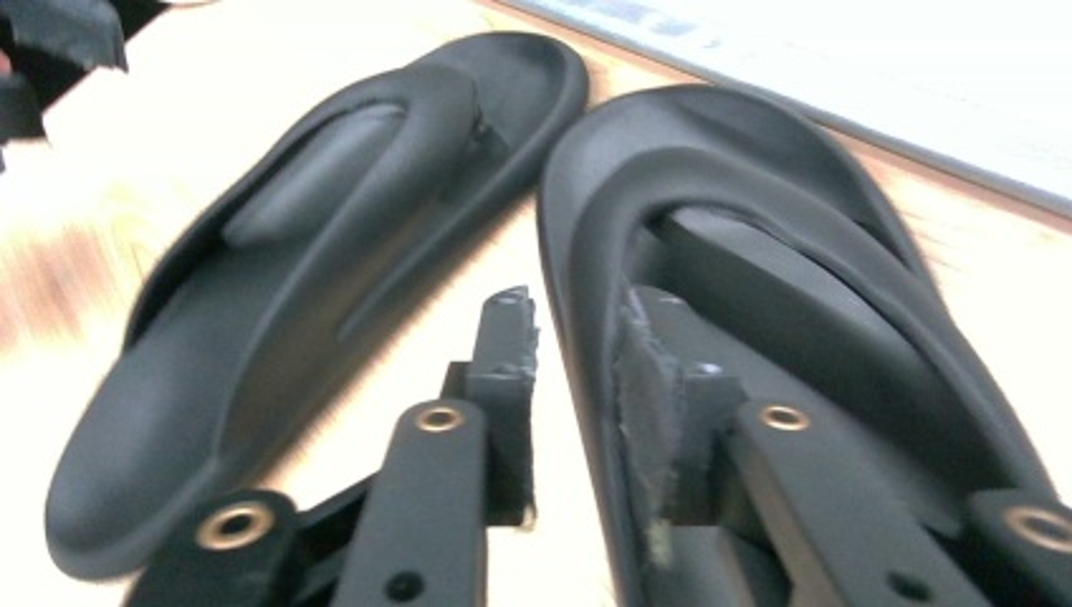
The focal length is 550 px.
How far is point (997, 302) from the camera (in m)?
0.164
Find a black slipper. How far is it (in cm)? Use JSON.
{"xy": [289, 284], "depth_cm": 17.9}
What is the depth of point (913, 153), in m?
0.190
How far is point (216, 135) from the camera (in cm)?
33.1
